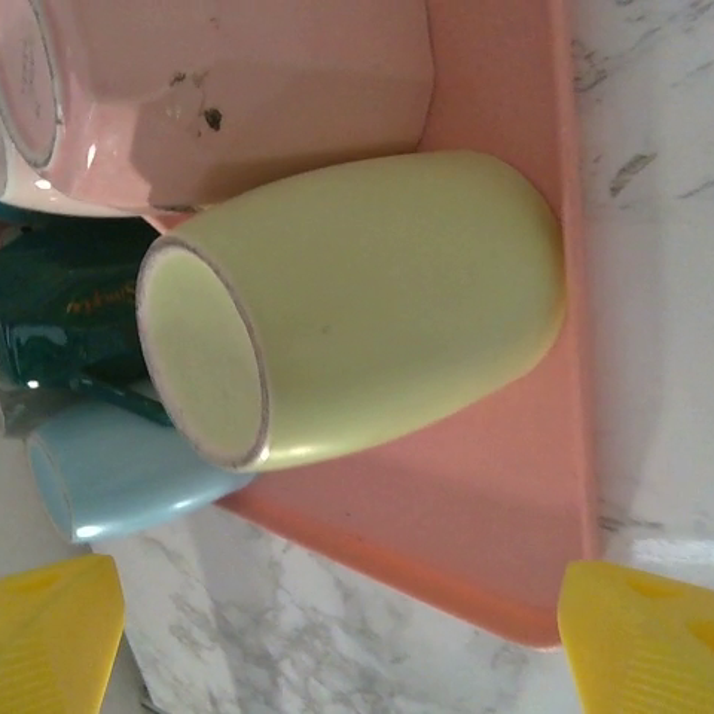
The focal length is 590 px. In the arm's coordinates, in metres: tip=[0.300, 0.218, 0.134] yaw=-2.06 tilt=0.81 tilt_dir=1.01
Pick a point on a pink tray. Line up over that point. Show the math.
Pink tray: pixel (467, 513)
Going straight down, the gripper lands at: (644, 381)
Offset right in the picture ≈ -0.052 m
Offset up in the picture ≈ -0.073 m
Picture right, in the arm's axes = (cos(yaw), sin(yaw)) = (cos(-2.06), sin(-2.06)) = (-0.470, -0.883)
Picture up, in the arm's axes = (-sin(yaw), cos(yaw)) = (0.883, -0.470)
Move = offset right × picture right + offset up × picture up = -0.052 × (-0.470, -0.883) + (-0.073) × (0.883, -0.470) = (-0.040, 0.080) m
New position = tip + move = (0.300, 0.218) + (-0.040, 0.080) = (0.260, 0.298) m
Distance to move = √((-0.040)² + 0.080²) = 0.089 m
Already lined up (within 0.02 m)? 0.089 ≥ 0.02, so no
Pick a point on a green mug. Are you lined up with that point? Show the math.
Green mug: pixel (335, 308)
Going straight down, the gripper lands at: (644, 381)
Offset right in the picture ≈ -0.038 m
Offset up in the picture ≈ 0.031 m
Picture right, in the arm's axes = (cos(yaw), sin(yaw)) = (cos(-2.06), sin(-2.06)) = (-0.470, -0.883)
Picture up, in the arm's axes = (-sin(yaw), cos(yaw)) = (0.883, -0.470)
Move = offset right × picture right + offset up × picture up = -0.038 × (-0.470, -0.883) + 0.031 × (0.883, -0.470) = (0.045, 0.019) m
New position = tip + move = (0.300, 0.218) + (0.045, 0.019) = (0.345, 0.237) m
Distance to move = √(0.045² + 0.019²) = 0.049 m
Lined up (within 0.02 m)? 0.049 ≥ 0.02, so no
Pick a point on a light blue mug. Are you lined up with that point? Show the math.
Light blue mug: pixel (115, 472)
Going straight down, the gripper lands at: (644, 381)
Offset right in the picture ≈ -0.190 m
Offset up in the picture ≈ -0.081 m
Picture right, in the arm's axes = (cos(yaw), sin(yaw)) = (cos(-2.06), sin(-2.06)) = (-0.470, -0.883)
Picture up, in the arm's axes = (-sin(yaw), cos(yaw)) = (0.883, -0.470)
Move = offset right × picture right + offset up × picture up = -0.190 × (-0.470, -0.883) + (-0.081) × (0.883, -0.470) = (0.018, 0.206) m
New position = tip + move = (0.300, 0.218) + (0.018, 0.206) = (0.318, 0.424) m
Distance to move = √(0.018² + 0.206²) = 0.207 m
Lined up (within 0.02 m)? 0.207 ≥ 0.02, so no
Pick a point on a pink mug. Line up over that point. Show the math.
Pink mug: pixel (156, 104)
Going straight down, the gripper lands at: (644, 381)
Offset right in the picture ≈ -0.085 m
Offset up in the picture ≈ 0.074 m
Picture right, in the arm's axes = (cos(yaw), sin(yaw)) = (cos(-2.06), sin(-2.06)) = (-0.470, -0.883)
Picture up, in the arm's axes = (-sin(yaw), cos(yaw)) = (0.883, -0.470)
Move = offset right × picture right + offset up × picture up = -0.085 × (-0.470, -0.883) + 0.074 × (0.883, -0.470) = (0.105, 0.040) m
New position = tip + move = (0.300, 0.218) + (0.105, 0.040) = (0.405, 0.258) m
Distance to move = √(0.105² + 0.040²) = 0.112 m
Already lined up (within 0.02 m)? 0.112 ≥ 0.02, so no
